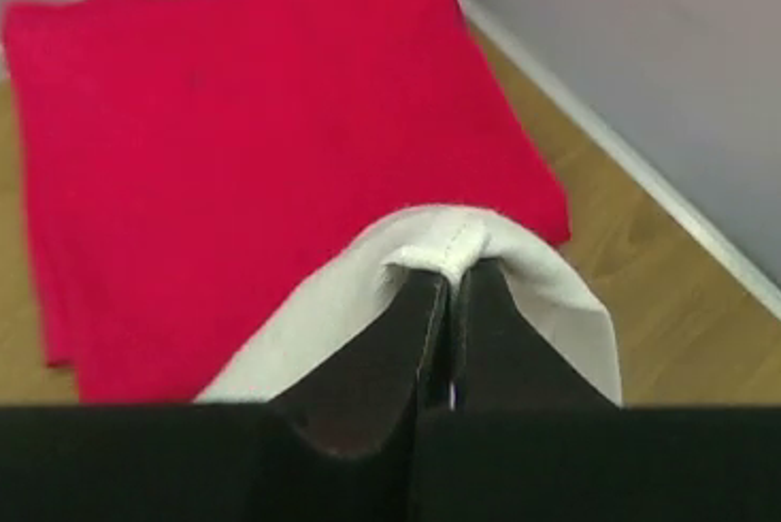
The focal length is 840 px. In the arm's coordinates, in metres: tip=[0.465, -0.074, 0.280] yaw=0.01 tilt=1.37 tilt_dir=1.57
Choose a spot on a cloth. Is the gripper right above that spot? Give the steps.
Cloth: pixel (220, 135)
Spot straight below the gripper: (459, 262)
Offset right in the picture ~ -0.113 m
Offset up in the picture ~ 0.155 m
Picture right, in the arm's axes = (cos(yaw), sin(yaw)) = (cos(0.01), sin(0.01)) = (1.000, 0.010)
Picture up, in the arm's axes = (-sin(yaw), cos(yaw)) = (-0.010, 1.000)
Move = offset right * picture right + offset up * picture up = -0.113 * (1.000, 0.010) + 0.155 * (-0.010, 1.000) = (-0.115, 0.154) m
Target = tip + move = (0.465, -0.074) + (-0.115, 0.154) = (0.350, 0.080) m
Distance to move = sqrt((-0.115)**2 + 0.154**2) = 0.192 m
Lined up (within 0.02 m)? 0.192 >= 0.02, so no
